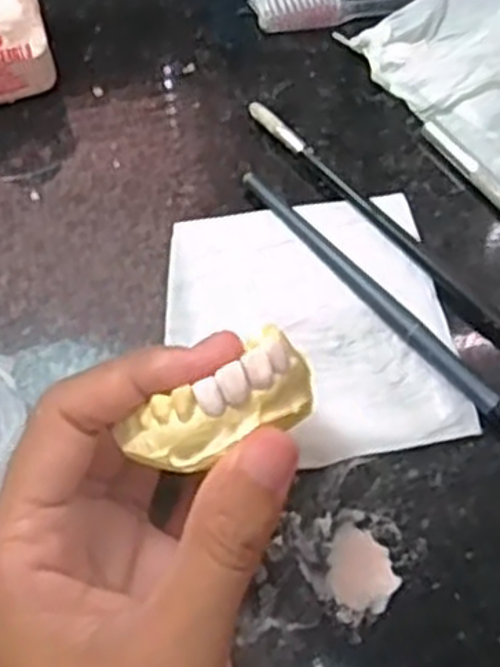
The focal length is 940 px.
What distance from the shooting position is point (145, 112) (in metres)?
0.36

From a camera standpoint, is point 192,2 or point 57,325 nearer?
point 57,325

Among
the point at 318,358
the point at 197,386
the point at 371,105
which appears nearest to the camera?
the point at 197,386

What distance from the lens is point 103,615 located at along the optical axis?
0.23m

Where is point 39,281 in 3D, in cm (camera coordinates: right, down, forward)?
(-7.4, -1.9, 33.4)

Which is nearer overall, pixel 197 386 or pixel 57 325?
pixel 197 386

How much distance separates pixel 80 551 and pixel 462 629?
0.378 ft

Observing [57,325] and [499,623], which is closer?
[499,623]

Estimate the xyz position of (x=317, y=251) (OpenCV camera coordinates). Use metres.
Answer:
(0.024, -0.030, 0.334)

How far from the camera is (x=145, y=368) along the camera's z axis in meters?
0.24

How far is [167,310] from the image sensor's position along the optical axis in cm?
32.6

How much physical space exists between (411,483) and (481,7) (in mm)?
194

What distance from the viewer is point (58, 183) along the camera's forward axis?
13.75 inches

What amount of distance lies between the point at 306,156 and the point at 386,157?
0.03m

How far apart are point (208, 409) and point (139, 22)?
215 mm

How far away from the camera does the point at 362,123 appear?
14.29 inches

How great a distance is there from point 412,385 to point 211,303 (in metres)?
0.07

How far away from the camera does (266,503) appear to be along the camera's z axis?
229mm

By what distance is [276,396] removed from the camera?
237mm

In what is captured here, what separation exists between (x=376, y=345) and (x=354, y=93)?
11.1 cm

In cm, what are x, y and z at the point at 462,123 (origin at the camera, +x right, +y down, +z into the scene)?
(8.2, -8.1, 35.1)

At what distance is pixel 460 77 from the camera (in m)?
0.35

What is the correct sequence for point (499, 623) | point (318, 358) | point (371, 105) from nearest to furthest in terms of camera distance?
point (499, 623) → point (318, 358) → point (371, 105)
